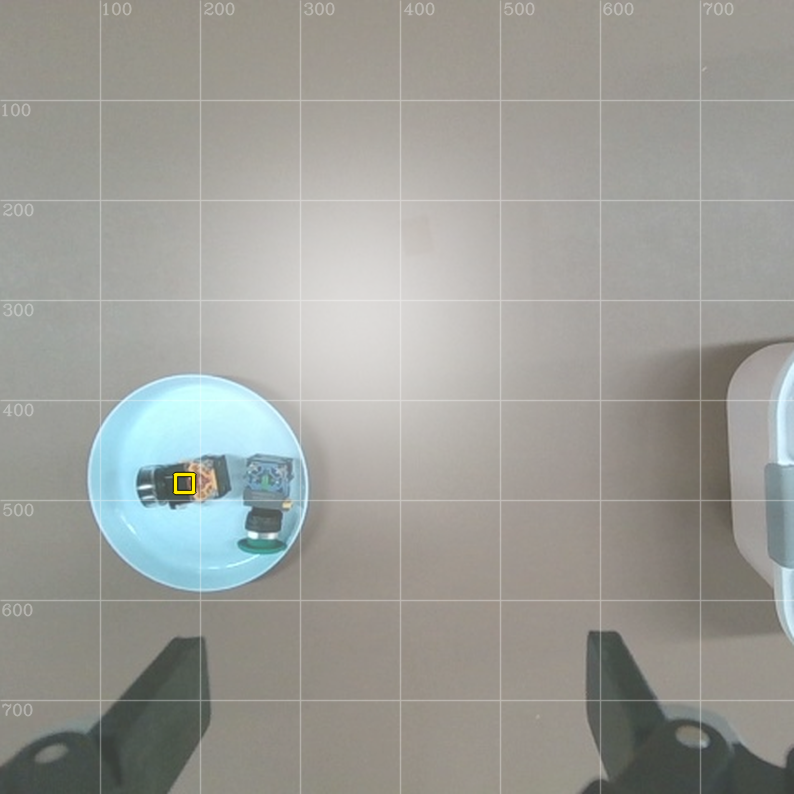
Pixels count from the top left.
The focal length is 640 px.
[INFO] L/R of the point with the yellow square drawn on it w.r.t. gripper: Left.
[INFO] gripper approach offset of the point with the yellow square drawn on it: 35.3 cm.
